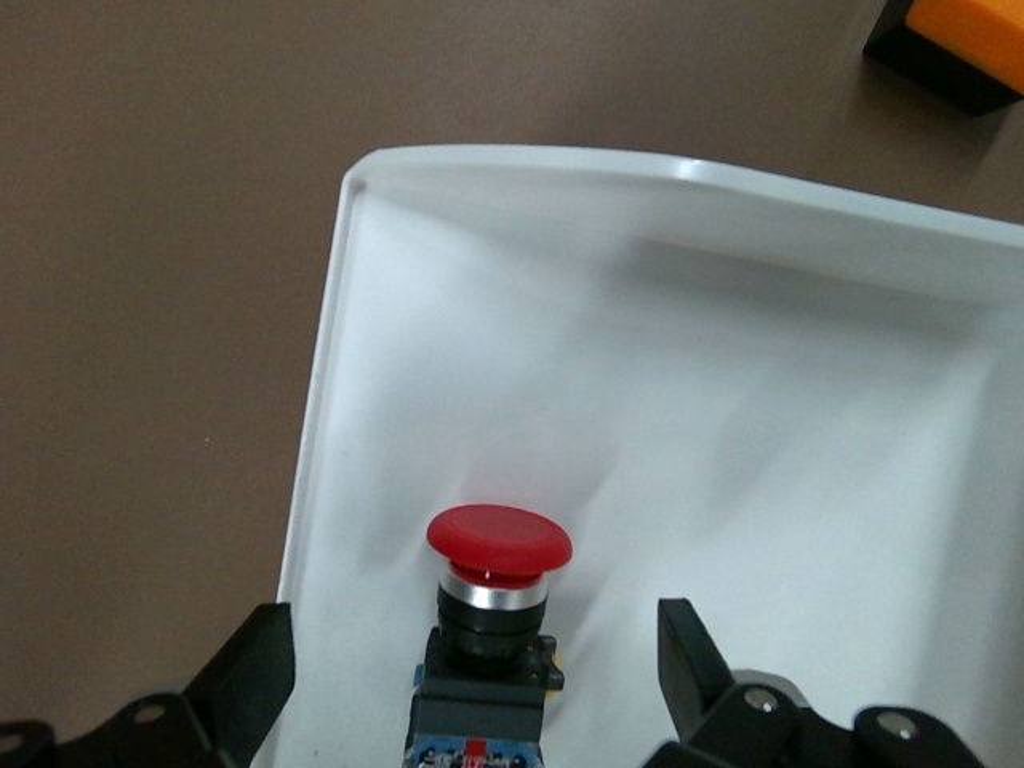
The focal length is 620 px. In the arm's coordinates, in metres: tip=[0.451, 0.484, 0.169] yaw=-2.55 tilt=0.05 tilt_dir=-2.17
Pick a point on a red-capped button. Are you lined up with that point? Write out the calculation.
Red-capped button: at (496, 540)
Going straight down, the gripper lands at: (475, 611)
Error right in the image ≈ 0.006 m
Error up in the image ≈ 0.023 m
Image right, in the arm's axes = (cos(yaw), sin(yaw)) = (cos(-2.55), sin(-2.55)) = (-0.830, -0.558)
Image up, in the arm's axes = (-sin(yaw), cos(yaw)) = (0.558, -0.830)
Move = error right · image right + error up · image up = 0.006 · (-0.830, -0.558) + 0.023 · (0.558, -0.830) = (0.008, -0.022) m
New position = tip + move = (0.451, 0.484) + (0.008, -0.022) = (0.459, 0.462) m
Distance to move = √(0.008² + (-0.022)²) = 0.023 m
Lined up (within 0.02 m)? 0.023 ≥ 0.02, so no
